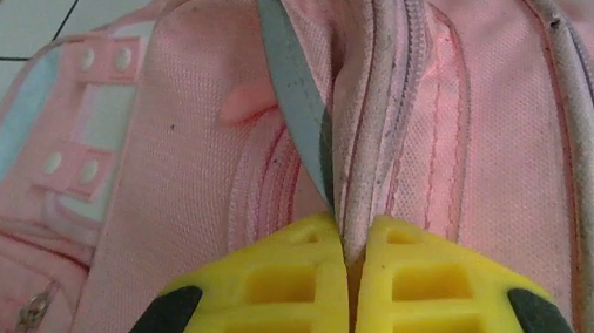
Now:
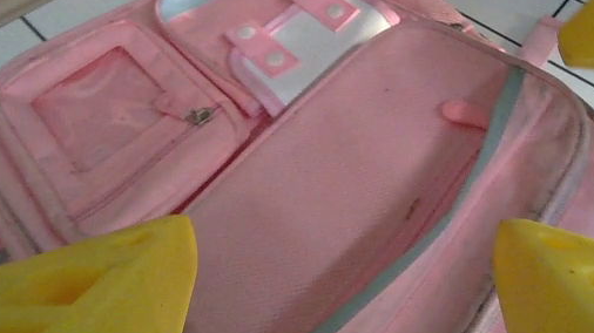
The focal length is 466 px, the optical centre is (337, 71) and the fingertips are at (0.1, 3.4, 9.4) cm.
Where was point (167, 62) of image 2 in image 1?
out of view
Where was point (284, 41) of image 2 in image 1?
[93, 140]
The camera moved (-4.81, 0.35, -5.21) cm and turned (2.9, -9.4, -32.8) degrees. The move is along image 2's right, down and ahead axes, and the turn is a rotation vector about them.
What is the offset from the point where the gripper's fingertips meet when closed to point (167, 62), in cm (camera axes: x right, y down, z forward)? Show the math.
In image 1: out of view, so can't triangulate
Estimated depth ~ 31.9 cm
Right of the camera = (x - centre x) * depth / focal length = (167 - 337) * 31.9 / 466 = -11.6 cm
Down from the camera = (y - centre y) * depth / focal length = (62 - 71) * 31.9 / 466 = -0.6 cm
From the fingertips = (right, down, depth) - fingertips = (-11.6, -0.6, 31.9) - (0.1, 3.4, 9.4) = (-11.7, -4.0, 22.5) cm
Between the fingers? no
